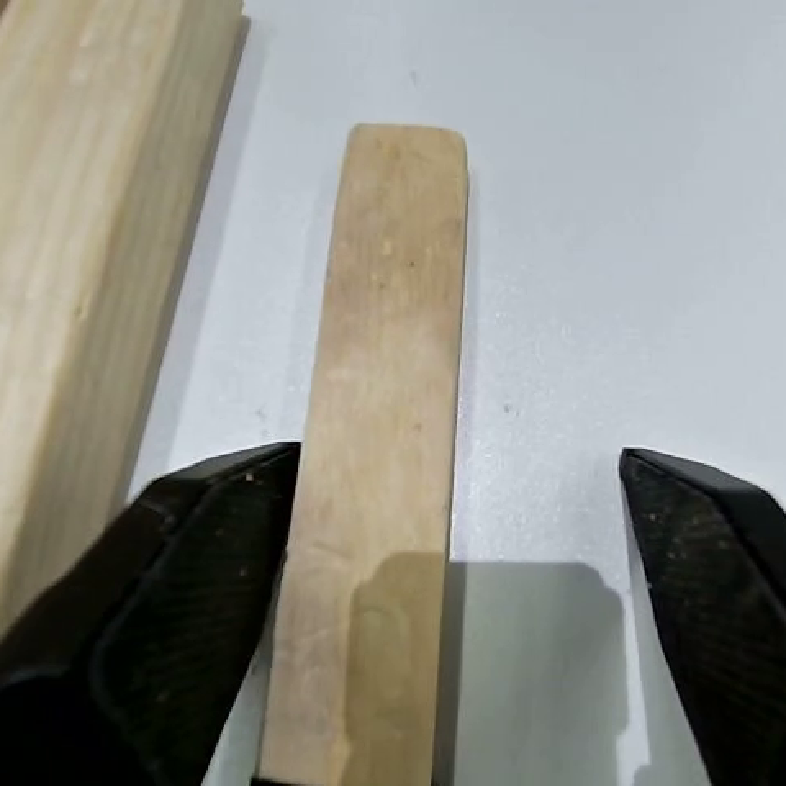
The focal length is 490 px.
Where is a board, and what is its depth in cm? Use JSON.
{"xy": [349, 716], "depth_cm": 7.4}
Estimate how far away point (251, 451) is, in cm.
8.8
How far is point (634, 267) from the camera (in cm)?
12.1
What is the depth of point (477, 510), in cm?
10.3
